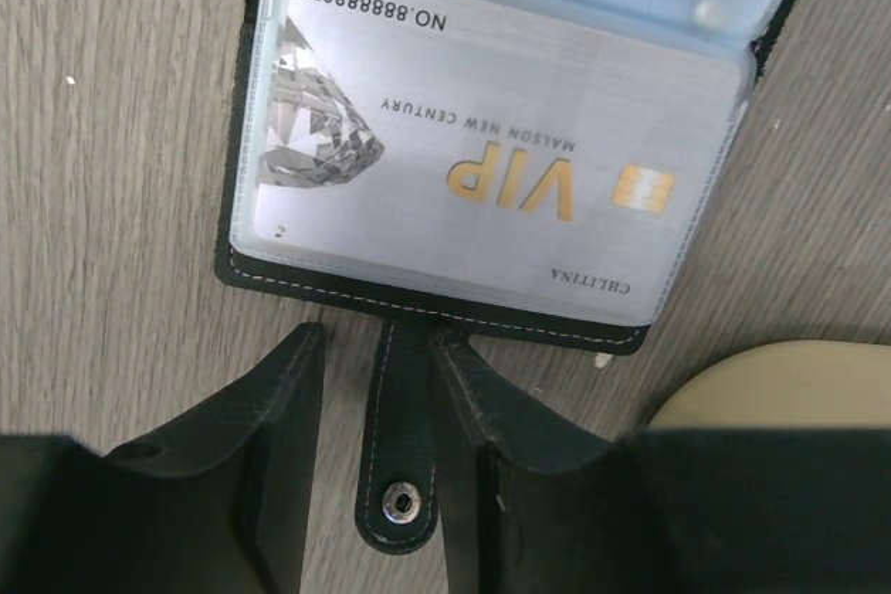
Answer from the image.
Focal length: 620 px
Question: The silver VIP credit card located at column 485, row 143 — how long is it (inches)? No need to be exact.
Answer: 4 inches

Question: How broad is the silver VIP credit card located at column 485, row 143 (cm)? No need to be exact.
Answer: 6 centimetres

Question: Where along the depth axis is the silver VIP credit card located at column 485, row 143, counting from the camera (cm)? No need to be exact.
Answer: 12 centimetres

